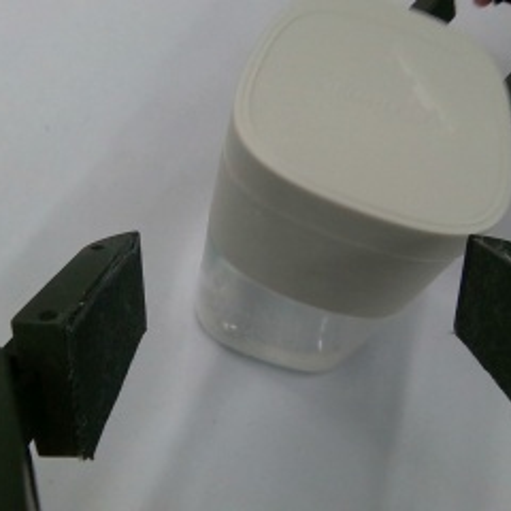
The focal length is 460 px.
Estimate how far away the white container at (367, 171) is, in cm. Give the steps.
True size ≈ 6.6 cm
Edge pixels: (222, 157), (495, 221)
Size in the image = √((495 − 222)² + (221 − 157)²) = 280 px
Depth = focal length × true size ÷ size in the image = 460 × 6.6 ÷ 280 = 10.8 cm
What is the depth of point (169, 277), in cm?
21.0
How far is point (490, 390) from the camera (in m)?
0.211
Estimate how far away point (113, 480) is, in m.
0.166
